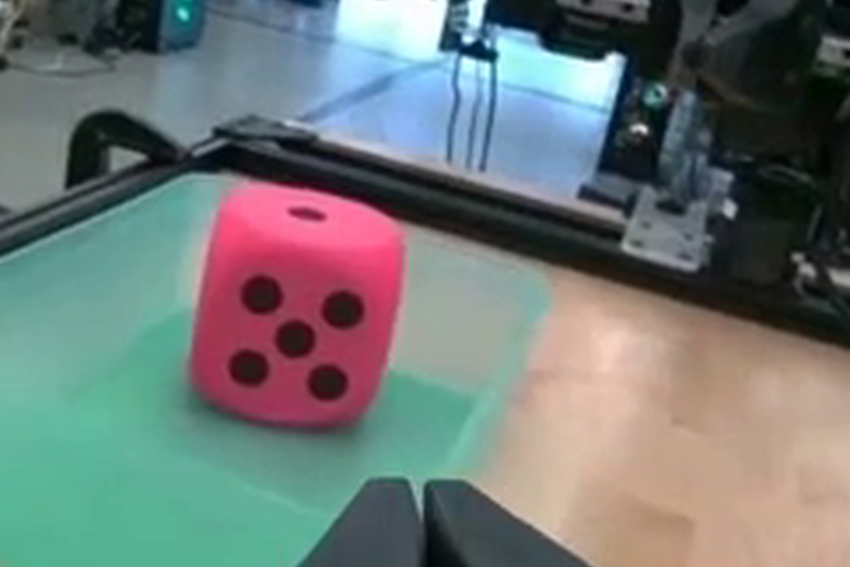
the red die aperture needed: 0.078 metres
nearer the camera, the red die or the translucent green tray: The translucent green tray
